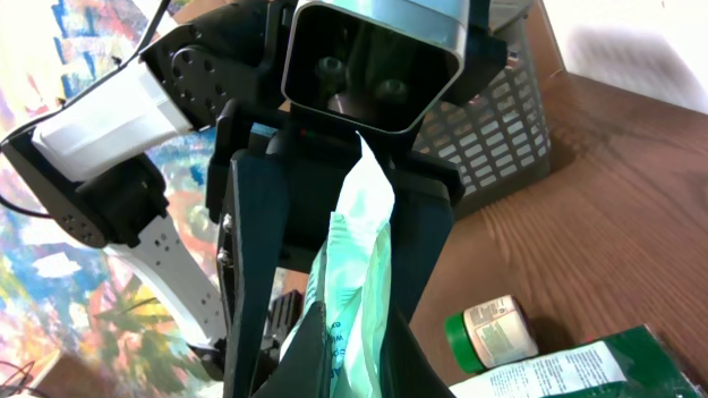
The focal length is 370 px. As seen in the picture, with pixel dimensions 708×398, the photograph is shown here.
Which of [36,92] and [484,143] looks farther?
[36,92]

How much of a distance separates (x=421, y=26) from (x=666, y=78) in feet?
2.352

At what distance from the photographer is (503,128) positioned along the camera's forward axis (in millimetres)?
569

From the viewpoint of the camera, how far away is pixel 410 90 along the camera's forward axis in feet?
0.348

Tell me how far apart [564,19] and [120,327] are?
1650 millimetres

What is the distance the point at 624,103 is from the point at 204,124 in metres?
0.745

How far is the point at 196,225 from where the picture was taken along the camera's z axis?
112.1 centimetres

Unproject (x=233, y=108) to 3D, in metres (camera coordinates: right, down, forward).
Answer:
(-0.046, -0.035, 0.140)

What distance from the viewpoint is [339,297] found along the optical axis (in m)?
0.082

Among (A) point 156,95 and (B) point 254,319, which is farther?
(A) point 156,95

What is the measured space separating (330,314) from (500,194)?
0.618m

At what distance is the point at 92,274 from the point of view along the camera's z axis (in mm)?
1211

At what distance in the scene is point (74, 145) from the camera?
11.43 inches

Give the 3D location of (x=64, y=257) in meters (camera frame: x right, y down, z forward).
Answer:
(-0.952, 0.193, 1.177)

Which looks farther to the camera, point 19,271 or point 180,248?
point 19,271

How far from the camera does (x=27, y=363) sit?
4.383 feet

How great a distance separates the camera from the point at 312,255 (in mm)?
159

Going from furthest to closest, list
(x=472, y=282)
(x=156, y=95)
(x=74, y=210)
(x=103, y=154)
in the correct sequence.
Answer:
(x=472, y=282)
(x=74, y=210)
(x=103, y=154)
(x=156, y=95)

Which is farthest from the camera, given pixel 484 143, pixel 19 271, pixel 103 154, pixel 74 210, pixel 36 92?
pixel 19 271

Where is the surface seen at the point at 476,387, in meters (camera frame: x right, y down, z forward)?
(0.132, 0.203, 0.397)

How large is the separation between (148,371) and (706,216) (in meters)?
1.715

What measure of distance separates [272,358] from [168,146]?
68.5cm

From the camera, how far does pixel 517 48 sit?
0.510 m
